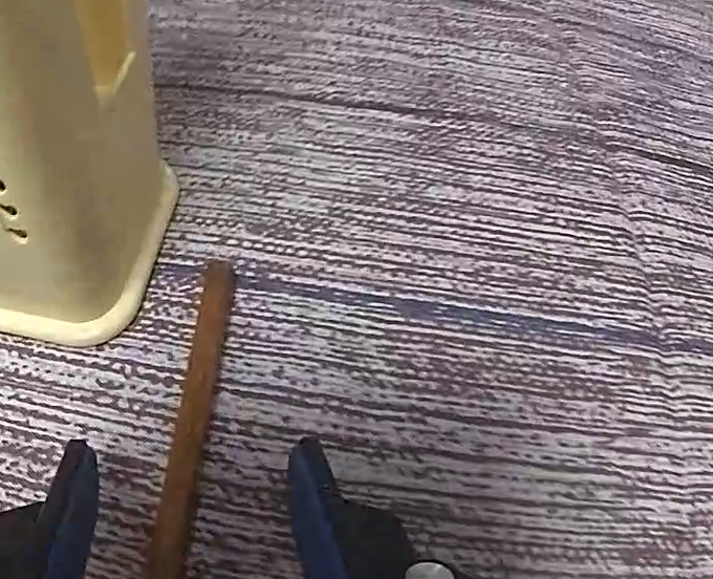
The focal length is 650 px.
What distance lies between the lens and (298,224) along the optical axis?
172 mm

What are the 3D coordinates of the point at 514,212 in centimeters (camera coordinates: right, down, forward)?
(4.7, -2.2, 18.4)

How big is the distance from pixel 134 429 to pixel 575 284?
0.119 m

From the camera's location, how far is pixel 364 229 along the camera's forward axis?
174 millimetres

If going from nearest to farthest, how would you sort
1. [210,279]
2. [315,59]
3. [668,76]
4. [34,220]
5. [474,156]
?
[34,220]
[210,279]
[474,156]
[315,59]
[668,76]

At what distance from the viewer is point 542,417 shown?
146 mm

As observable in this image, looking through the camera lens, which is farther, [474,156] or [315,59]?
[315,59]

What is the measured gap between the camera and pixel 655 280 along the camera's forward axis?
0.175m

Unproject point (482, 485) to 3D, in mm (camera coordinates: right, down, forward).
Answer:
(29, 42, 135)

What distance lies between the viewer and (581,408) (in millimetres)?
149

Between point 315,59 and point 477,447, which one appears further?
point 315,59

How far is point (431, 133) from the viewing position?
0.200 meters

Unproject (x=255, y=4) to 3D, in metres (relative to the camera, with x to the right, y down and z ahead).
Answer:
(-0.036, -0.114, 0.239)

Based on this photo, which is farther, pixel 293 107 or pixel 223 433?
pixel 293 107

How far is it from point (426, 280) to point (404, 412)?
0.123 ft

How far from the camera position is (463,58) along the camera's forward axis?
9.01 inches

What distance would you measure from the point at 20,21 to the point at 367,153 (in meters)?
0.123

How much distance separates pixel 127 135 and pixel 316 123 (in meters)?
0.077

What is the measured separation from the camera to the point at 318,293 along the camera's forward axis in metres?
0.159

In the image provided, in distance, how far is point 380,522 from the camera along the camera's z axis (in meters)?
0.094

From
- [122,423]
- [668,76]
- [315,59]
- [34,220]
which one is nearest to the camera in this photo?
[34,220]

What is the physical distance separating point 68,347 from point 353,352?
0.223 feet

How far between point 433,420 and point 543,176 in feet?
0.298
